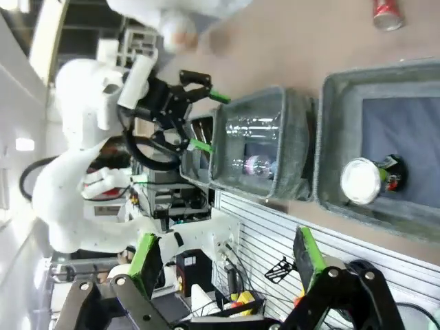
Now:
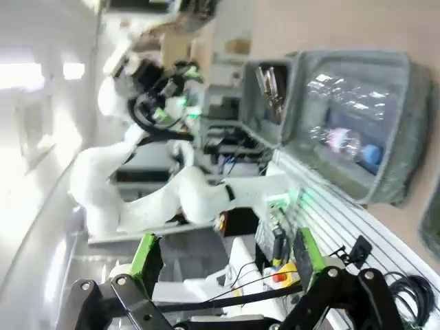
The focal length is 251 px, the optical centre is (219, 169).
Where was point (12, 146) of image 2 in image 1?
out of view
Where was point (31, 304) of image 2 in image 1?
out of view
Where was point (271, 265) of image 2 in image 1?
[229, 300]
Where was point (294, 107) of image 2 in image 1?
[218, 148]
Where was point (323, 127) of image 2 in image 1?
[243, 159]
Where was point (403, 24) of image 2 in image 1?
[290, 65]
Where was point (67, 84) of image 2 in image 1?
[20, 159]
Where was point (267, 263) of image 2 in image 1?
[225, 299]
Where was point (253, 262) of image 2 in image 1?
[213, 301]
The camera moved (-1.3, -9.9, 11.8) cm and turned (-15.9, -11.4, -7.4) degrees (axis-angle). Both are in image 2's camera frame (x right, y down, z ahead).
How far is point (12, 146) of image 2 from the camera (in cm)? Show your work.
In image 1: out of view, so can't triangulate
Depth by eye ~ 175.2 cm
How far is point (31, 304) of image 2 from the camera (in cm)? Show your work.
In image 1: out of view, so can't triangulate
Depth by eye ~ 173.5 cm
